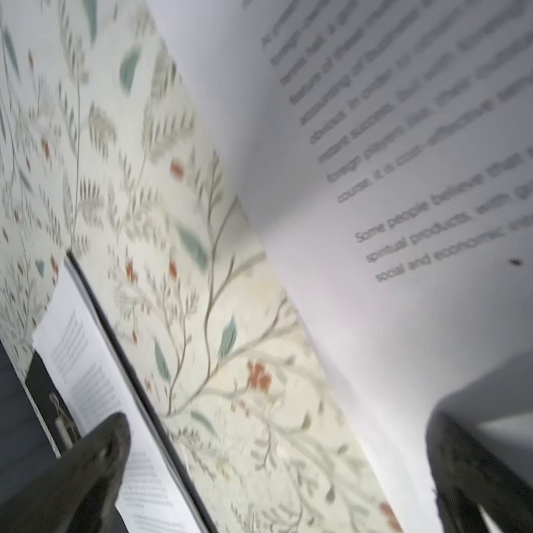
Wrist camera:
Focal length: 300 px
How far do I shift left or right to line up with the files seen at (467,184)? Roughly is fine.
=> right 5 cm
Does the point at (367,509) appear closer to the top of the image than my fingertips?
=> no
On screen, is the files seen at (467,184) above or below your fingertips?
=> above
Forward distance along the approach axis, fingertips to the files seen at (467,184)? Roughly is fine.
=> 1 cm
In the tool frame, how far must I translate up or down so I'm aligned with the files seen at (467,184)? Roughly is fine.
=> up 7 cm
